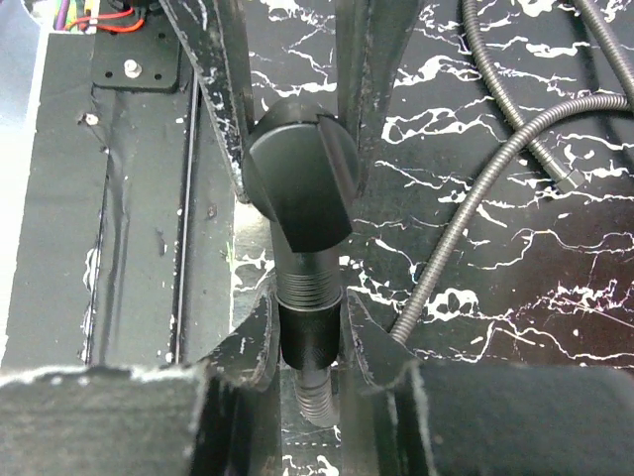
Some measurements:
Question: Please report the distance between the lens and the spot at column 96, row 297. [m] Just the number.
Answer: 0.294

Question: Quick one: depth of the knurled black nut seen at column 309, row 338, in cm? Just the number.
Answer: 11.9

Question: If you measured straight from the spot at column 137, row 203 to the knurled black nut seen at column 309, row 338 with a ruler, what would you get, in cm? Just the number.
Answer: 24.9

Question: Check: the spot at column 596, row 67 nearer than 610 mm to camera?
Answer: Yes

